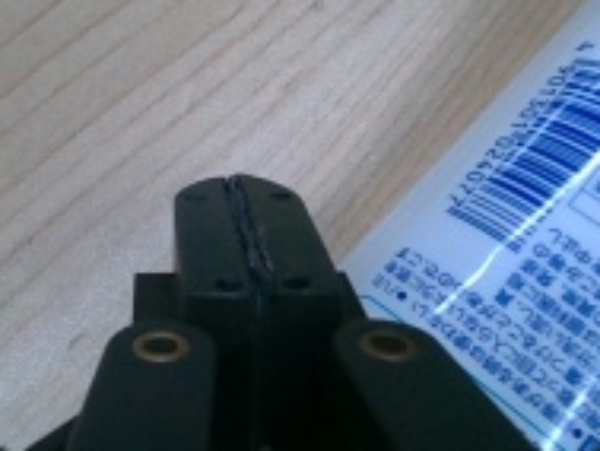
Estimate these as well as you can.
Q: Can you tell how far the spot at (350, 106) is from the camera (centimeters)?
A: 13.5 cm
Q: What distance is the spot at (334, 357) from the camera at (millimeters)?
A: 74 mm
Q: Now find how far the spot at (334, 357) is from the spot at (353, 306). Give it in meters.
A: 0.011 m
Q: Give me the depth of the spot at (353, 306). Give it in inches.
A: 3.3 in
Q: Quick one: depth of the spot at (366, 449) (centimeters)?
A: 6.7 cm
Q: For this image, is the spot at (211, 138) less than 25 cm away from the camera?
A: Yes
